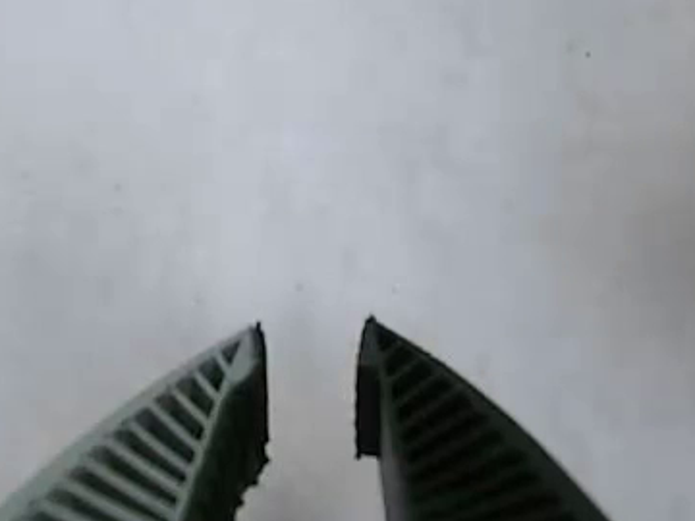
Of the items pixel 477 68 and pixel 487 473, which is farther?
pixel 477 68

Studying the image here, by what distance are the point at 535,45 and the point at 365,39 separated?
0.038 m

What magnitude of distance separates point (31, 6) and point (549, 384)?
0.526ft

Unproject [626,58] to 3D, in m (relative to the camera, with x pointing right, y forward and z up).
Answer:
(0.058, 0.182, 0.042)

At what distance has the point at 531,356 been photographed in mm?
177

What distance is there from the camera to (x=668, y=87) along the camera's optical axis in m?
0.179

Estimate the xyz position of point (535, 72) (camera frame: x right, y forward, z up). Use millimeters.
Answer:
(40, 186, 40)

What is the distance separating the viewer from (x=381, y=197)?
191 millimetres

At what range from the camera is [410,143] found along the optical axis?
191mm

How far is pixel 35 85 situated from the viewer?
220mm

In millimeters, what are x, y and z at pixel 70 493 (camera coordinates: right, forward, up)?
(-29, 94, -24)

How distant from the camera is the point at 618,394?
171mm

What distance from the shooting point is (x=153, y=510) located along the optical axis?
0.093 meters

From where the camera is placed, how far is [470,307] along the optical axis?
0.596 feet

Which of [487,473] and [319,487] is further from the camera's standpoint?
[319,487]

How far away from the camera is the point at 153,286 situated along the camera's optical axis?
0.204 meters

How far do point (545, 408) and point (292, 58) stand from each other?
9.5 cm

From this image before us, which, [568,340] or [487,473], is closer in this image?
[487,473]

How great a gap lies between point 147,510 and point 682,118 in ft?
0.438

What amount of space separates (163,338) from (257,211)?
0.036m

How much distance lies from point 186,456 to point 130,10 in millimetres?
146
